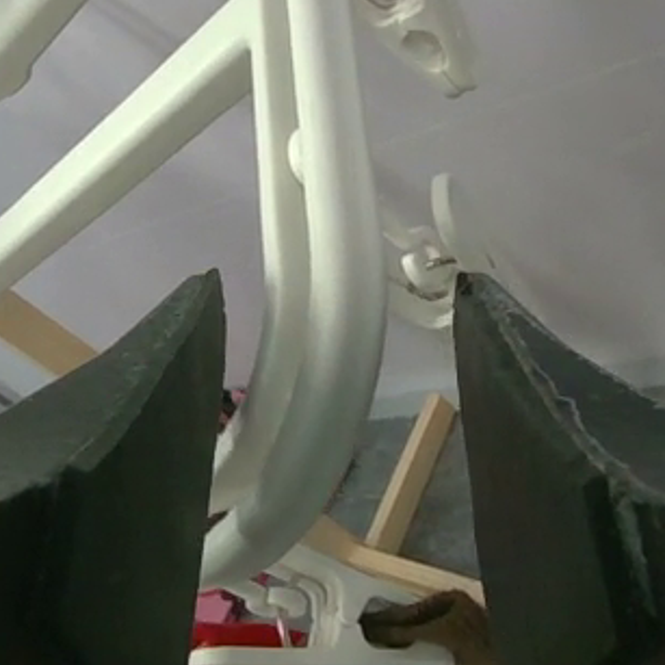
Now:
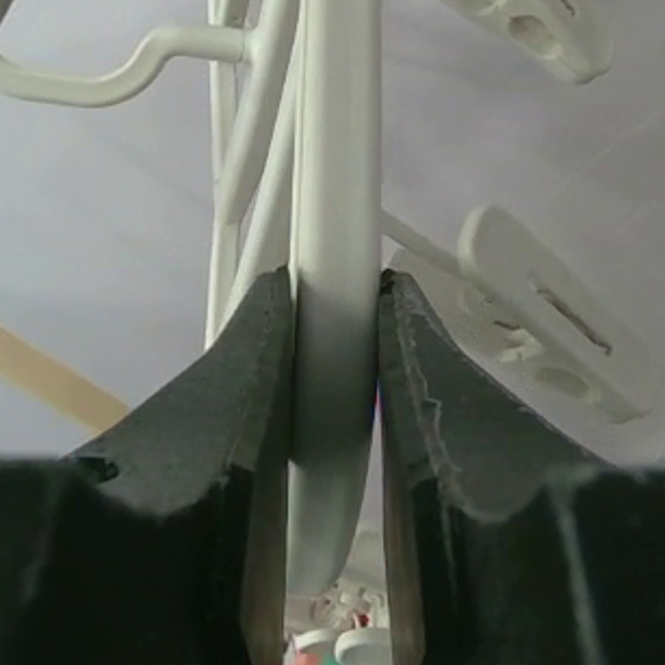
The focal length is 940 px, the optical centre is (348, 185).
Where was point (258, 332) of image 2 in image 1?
on the gripper
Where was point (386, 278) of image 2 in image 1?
on the gripper
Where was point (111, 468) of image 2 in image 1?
on the gripper
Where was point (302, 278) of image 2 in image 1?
moved
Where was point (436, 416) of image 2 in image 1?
on the gripper
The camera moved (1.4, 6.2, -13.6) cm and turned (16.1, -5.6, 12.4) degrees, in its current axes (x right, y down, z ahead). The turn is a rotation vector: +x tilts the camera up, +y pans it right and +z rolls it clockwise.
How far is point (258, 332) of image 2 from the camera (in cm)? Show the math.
Match in image 1: it moves with the camera, so can't triangulate
Depth: about 11.2 cm
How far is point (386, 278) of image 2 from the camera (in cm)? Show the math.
Match in image 1: it moves with the camera, so can't triangulate
Depth: about 13.6 cm
